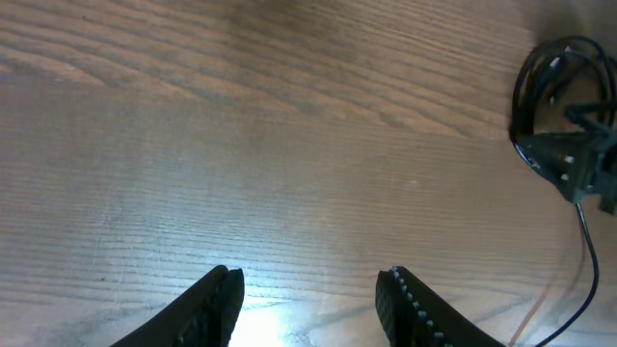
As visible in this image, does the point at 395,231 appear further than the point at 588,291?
No

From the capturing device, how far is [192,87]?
26.4 cm

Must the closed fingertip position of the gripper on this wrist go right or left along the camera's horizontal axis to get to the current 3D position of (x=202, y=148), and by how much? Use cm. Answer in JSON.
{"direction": "left", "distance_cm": 9.3}

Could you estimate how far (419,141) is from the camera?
32.3 centimetres

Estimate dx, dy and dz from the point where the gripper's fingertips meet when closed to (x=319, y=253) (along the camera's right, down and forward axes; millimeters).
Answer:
(9, 45, 213)

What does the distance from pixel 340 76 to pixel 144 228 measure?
0.728 feet

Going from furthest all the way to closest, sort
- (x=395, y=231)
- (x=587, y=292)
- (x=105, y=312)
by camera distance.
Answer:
(x=587, y=292), (x=395, y=231), (x=105, y=312)

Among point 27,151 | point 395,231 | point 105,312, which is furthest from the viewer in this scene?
point 395,231

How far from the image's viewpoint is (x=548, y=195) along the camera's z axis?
0.375 m

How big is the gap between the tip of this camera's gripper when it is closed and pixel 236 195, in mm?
199

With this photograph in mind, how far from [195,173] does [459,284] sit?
30.9 centimetres

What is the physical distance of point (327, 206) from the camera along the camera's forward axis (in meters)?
0.305

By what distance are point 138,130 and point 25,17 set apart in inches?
4.30

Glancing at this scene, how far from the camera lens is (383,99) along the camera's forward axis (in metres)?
0.309

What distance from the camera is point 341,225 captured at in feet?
1.020

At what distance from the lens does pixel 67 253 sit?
0.830 ft

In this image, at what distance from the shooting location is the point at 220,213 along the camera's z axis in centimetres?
28.0

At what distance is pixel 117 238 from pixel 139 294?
0.174 feet

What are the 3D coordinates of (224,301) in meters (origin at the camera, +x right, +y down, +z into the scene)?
(-0.024, 0.036, 0.087)

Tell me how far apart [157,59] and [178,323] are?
25.1cm

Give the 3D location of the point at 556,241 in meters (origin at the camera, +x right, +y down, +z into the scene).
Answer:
(0.306, 0.084, 0.386)

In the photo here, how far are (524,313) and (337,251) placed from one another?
0.875 feet

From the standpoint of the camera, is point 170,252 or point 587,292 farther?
point 587,292

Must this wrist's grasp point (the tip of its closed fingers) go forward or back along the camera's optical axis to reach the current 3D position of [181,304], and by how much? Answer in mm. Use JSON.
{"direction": "back", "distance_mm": 27}

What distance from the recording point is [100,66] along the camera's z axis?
245 millimetres

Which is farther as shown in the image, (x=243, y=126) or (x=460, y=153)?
(x=460, y=153)

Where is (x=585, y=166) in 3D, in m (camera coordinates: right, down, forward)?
(0.231, -0.006, 0.260)
